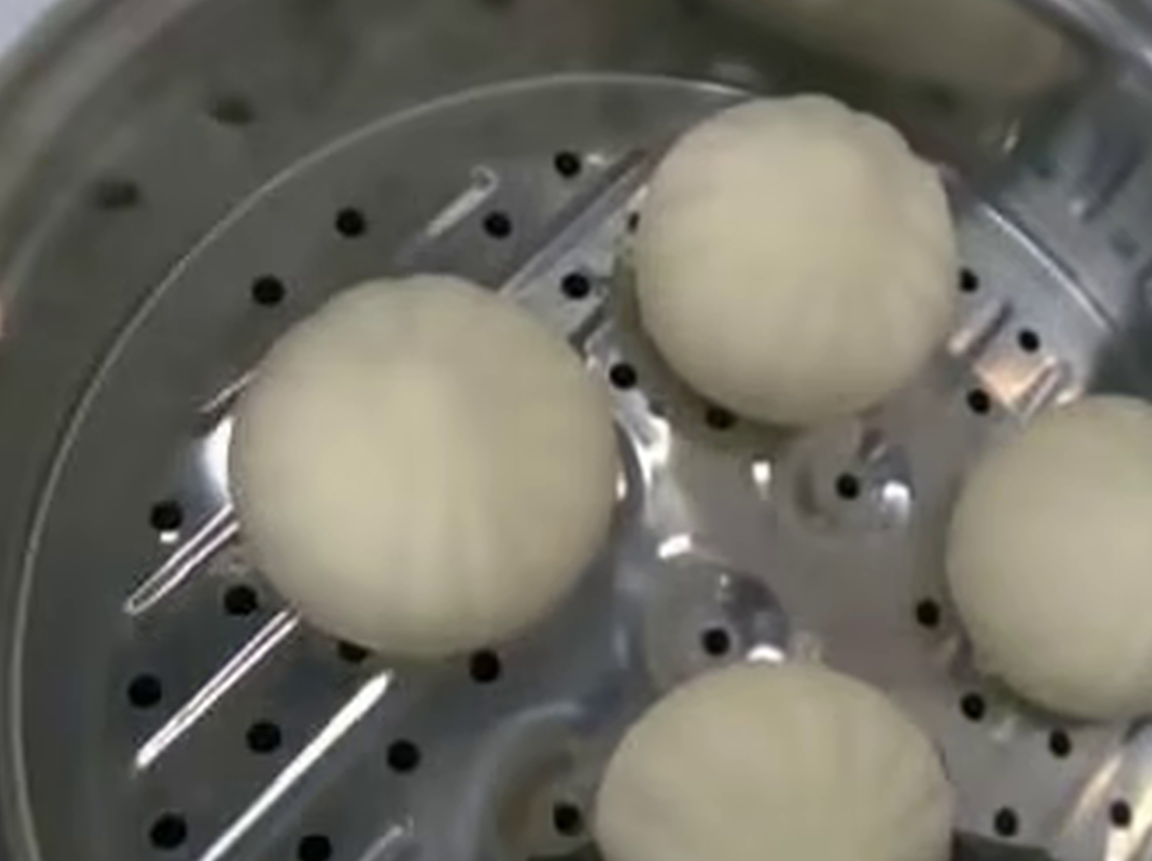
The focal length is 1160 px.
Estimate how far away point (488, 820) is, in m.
0.238
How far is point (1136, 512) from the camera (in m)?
0.238
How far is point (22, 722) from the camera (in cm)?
21.2
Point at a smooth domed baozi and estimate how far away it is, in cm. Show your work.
Pixel: (421, 421)
Edge pixels: (286, 333), (556, 603)
Apparent size = sqrt((556 - 286)^2 + (603 - 333)^2) = 382 px
Actual size: about 7.0 cm
Distance = focal length * actual size / apparent size = 1160 * 7.0 / 382 = 21.3 cm
